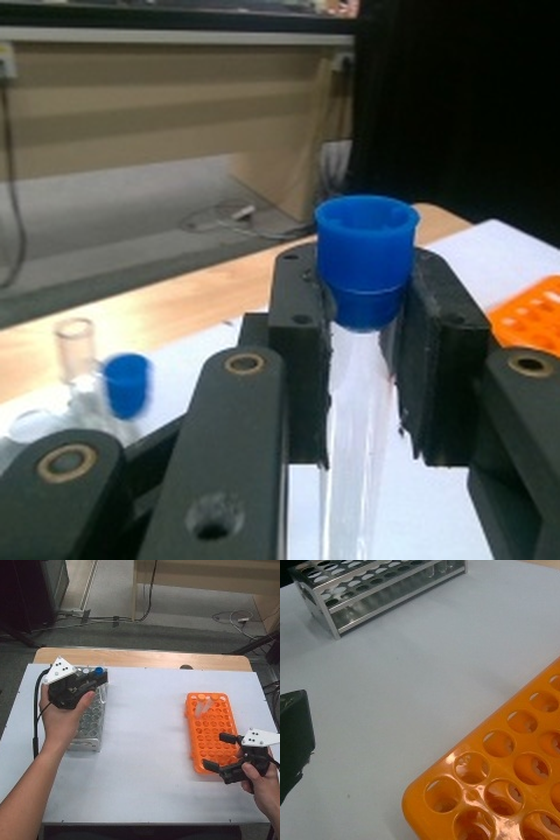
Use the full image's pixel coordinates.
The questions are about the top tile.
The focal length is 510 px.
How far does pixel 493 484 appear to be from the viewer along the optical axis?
0.239 ft

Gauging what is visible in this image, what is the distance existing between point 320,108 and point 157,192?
81.0cm

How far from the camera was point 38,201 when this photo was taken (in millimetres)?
2028

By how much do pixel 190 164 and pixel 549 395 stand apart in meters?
2.555

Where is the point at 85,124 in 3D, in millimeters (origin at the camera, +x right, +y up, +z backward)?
(-540, 433, -1431)

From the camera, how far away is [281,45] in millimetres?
1639

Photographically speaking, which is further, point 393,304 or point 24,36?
point 24,36

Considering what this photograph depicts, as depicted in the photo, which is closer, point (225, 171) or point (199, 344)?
point (199, 344)

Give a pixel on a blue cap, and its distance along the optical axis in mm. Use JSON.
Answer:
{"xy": [365, 262], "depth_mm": 86}

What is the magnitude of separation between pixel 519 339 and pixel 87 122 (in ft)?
4.527

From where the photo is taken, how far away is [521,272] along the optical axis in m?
0.518

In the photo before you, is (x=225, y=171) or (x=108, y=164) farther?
(x=225, y=171)

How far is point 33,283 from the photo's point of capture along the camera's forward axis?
157.2 cm

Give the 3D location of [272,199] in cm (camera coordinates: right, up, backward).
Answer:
(-3.2, 34.5, -217.5)

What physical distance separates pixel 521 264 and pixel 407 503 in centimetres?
34.0

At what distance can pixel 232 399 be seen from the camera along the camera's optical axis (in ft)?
0.217

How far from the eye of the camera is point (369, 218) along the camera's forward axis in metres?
0.094

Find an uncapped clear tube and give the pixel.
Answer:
[75, 346]

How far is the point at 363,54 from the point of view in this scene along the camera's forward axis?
1.411 metres
